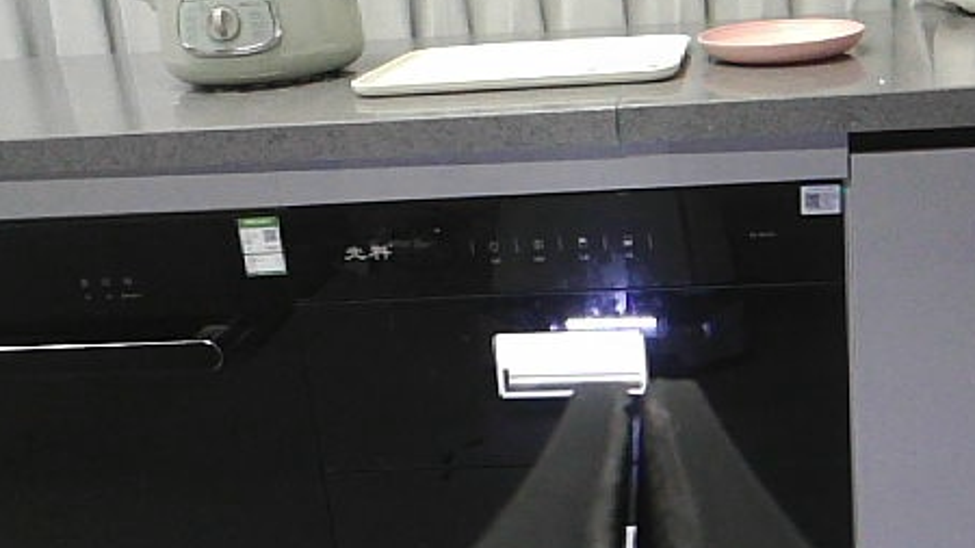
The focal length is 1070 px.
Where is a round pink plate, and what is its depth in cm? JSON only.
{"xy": [781, 42], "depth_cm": 122.8}
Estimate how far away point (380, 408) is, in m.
1.166
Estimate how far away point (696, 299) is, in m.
1.095
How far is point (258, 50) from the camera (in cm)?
130.0
